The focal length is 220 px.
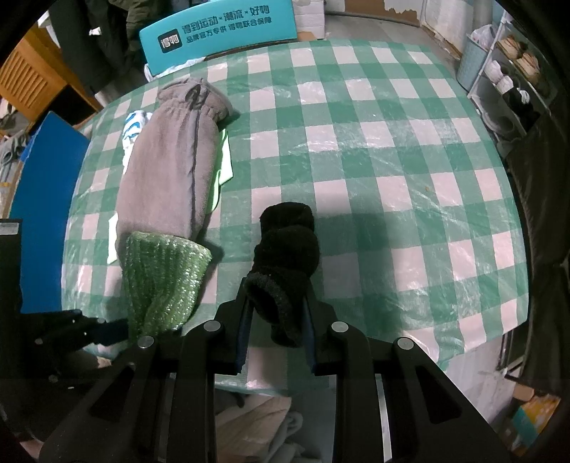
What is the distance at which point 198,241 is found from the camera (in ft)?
0.644

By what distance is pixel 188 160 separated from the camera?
0.183 meters

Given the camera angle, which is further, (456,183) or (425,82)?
(425,82)

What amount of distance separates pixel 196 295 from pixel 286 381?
94 mm

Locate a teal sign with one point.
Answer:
(221, 32)

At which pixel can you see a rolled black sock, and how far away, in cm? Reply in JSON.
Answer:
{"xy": [285, 256], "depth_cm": 12.2}

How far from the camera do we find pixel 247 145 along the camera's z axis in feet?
0.722

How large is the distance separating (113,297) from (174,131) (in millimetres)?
188

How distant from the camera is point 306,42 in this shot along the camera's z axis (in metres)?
0.224

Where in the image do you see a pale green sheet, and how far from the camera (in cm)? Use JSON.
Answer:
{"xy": [223, 167], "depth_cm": 21.6}

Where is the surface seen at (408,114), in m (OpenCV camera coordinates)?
(0.151, -0.132, 0.191)

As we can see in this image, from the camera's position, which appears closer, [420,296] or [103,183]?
[420,296]

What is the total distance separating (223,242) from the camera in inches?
7.59

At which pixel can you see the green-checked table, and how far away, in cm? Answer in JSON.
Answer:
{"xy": [392, 142], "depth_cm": 19.0}

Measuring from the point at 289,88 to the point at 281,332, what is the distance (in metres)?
0.256

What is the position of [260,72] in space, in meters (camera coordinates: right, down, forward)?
(-0.021, -0.210, 0.236)

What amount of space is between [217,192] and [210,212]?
2.1 cm

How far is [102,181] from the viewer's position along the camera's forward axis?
0.233 m

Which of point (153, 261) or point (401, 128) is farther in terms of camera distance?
point (401, 128)

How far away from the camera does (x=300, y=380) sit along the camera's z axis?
12.6cm

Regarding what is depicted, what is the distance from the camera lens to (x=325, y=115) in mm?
213
